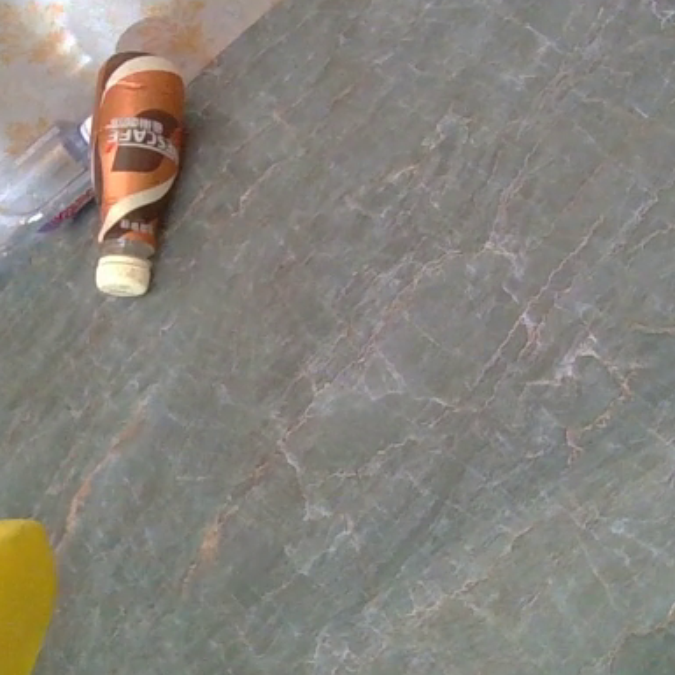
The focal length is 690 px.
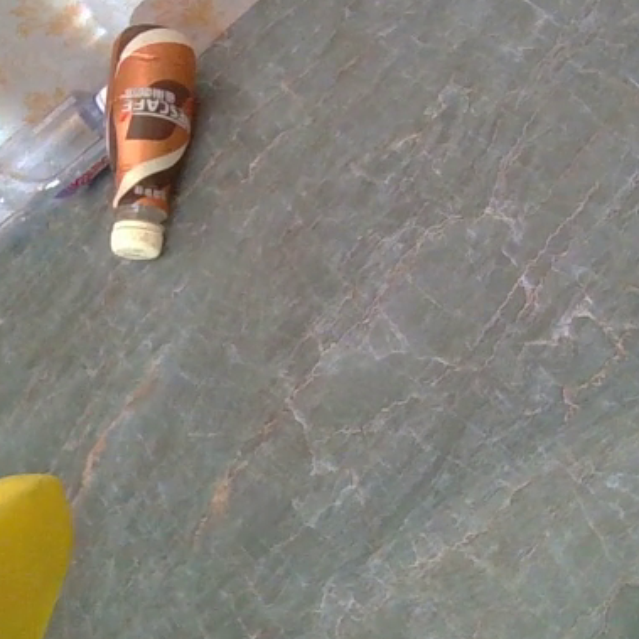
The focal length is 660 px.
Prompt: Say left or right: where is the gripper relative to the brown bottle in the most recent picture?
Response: Right

